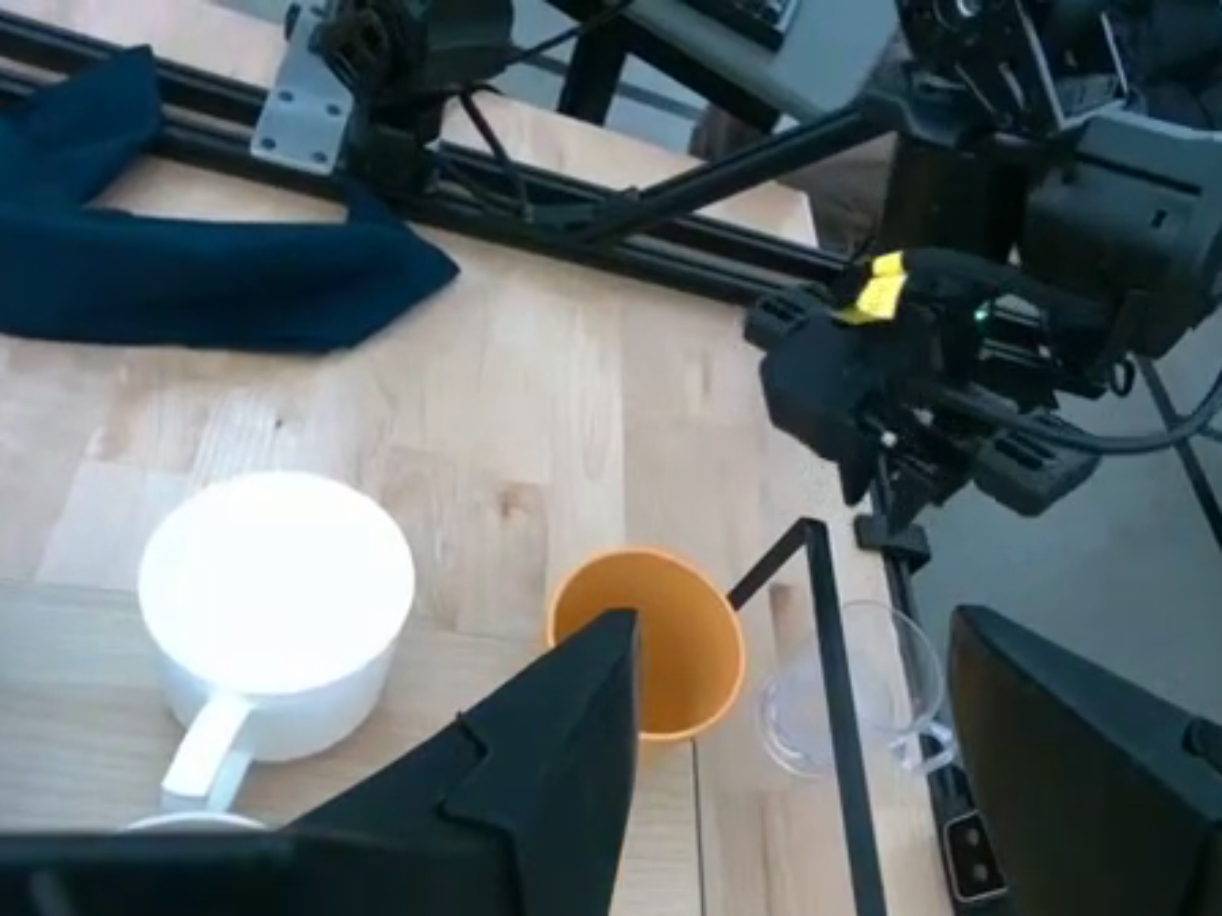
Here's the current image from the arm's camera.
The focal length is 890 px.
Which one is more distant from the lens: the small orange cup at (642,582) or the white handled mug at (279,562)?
The small orange cup, I'd say.
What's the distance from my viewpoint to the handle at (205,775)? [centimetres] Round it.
Depth: 27cm.
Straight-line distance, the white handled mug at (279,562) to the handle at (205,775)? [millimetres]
I'd say 73mm.
